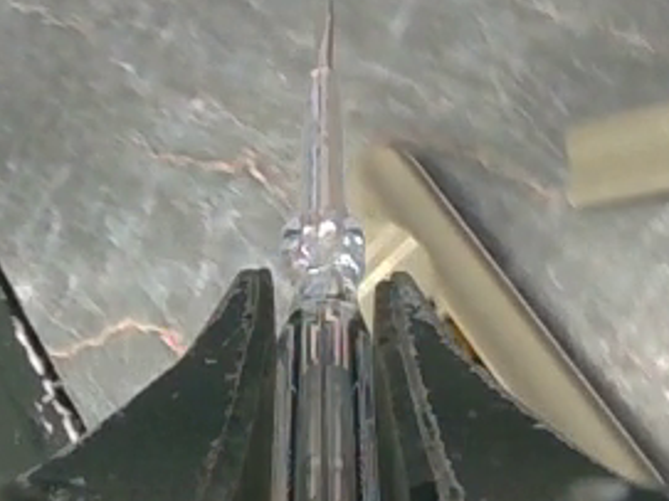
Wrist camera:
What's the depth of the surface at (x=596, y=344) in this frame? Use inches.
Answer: 11.0 in
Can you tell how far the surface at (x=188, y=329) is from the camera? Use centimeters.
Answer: 36.3 cm
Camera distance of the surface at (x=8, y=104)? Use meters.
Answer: 0.448 m
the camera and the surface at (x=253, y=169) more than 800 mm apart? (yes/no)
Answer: no
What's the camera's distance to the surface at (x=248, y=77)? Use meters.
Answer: 0.369 m
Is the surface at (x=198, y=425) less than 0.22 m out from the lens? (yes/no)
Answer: yes
